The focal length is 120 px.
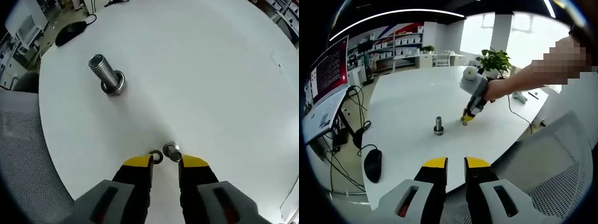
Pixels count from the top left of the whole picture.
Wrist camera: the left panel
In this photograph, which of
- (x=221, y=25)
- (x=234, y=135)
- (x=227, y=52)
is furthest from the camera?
(x=221, y=25)

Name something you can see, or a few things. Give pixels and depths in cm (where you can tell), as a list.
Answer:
- threaded stud [107,75]: 12.8 cm
- washer [155,156]
- white table [213,73]: 16.3 cm

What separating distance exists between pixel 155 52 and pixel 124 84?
0.082 meters

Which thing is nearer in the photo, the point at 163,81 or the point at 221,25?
the point at 163,81

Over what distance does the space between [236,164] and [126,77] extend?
22.6 centimetres

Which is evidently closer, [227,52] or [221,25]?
[227,52]

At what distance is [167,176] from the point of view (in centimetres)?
13.9

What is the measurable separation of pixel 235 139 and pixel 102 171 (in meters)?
0.207

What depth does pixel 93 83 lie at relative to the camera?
18.0 cm

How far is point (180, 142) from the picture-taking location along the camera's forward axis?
147mm

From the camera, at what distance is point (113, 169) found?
14.7 cm

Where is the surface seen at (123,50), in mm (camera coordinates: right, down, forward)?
(-52, -114, 190)

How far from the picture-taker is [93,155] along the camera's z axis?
0.154 meters

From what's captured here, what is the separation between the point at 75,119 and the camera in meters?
0.169

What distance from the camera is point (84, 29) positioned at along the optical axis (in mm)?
226

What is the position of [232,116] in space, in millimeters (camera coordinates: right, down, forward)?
(127, 9, 145)

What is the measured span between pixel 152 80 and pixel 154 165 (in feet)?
0.400

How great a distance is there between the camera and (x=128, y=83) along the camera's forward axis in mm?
173
